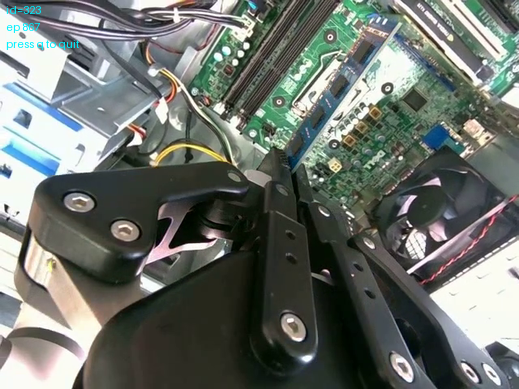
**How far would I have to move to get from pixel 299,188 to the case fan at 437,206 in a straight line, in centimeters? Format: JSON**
{"answer_cm": 17.0}

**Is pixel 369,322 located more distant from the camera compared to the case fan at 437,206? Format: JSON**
{"answer": false}

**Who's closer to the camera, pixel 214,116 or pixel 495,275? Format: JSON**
{"answer": "pixel 495,275"}

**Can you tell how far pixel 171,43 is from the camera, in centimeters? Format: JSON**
{"answer_cm": 31.3}

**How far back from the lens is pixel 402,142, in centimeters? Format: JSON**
{"answer_cm": 33.7}

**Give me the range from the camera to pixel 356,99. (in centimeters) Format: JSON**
{"answer_cm": 31.1}

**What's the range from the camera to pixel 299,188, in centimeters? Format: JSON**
{"answer_cm": 13.8}

